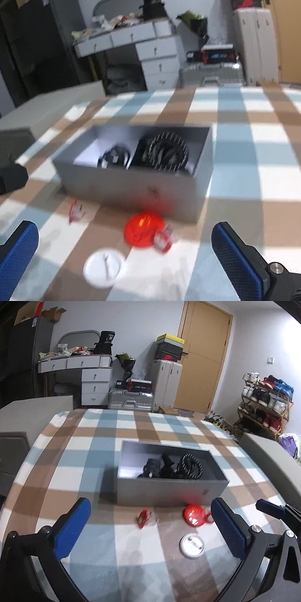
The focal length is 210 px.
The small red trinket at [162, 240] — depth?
About 17.6 cm.
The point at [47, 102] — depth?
About 66.9 cm.
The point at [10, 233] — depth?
About 22.6 cm.
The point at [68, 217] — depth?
About 24.0 cm.
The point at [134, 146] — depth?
About 30.3 cm.
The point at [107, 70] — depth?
About 202.3 cm.
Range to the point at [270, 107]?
It's 39.9 cm away.
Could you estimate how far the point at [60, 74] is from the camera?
Its depth is about 195.2 cm.
